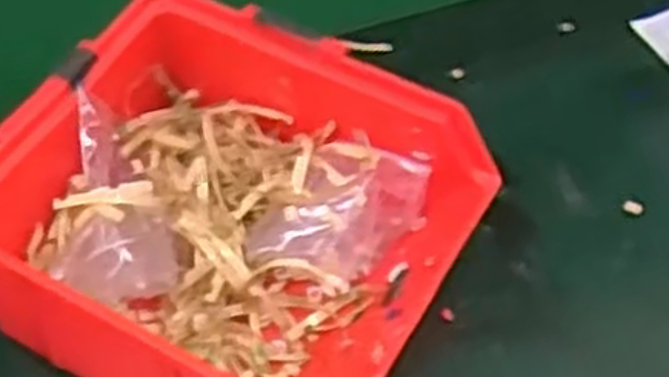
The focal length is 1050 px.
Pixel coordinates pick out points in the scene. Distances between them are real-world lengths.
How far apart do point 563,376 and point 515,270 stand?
4.0 cm

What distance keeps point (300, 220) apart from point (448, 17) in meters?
0.14

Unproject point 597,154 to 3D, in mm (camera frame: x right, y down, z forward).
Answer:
(97, -12, 403)

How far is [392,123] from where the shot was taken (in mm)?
342

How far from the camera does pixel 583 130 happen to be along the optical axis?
410 mm

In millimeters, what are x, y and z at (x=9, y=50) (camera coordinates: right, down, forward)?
(-148, -63, 465)

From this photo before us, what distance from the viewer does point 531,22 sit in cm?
44.5

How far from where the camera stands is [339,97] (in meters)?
0.35

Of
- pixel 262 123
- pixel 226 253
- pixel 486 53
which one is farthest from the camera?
pixel 486 53

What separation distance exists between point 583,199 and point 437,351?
8.5cm

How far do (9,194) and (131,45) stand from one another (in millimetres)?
71

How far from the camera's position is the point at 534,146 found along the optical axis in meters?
0.40

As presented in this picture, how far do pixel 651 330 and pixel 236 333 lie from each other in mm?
138

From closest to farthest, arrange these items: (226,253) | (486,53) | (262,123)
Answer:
1. (226,253)
2. (262,123)
3. (486,53)

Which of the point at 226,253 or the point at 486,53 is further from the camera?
the point at 486,53

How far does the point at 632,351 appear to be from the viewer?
355 mm

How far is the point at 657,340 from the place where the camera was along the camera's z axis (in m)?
0.36

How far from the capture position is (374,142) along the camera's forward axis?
0.35 meters

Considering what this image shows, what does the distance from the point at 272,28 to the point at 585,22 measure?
0.16 meters

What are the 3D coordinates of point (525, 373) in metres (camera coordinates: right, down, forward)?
(0.061, 0.060, 0.347)

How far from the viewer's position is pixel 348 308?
1.135ft

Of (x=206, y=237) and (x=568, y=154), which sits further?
(x=568, y=154)
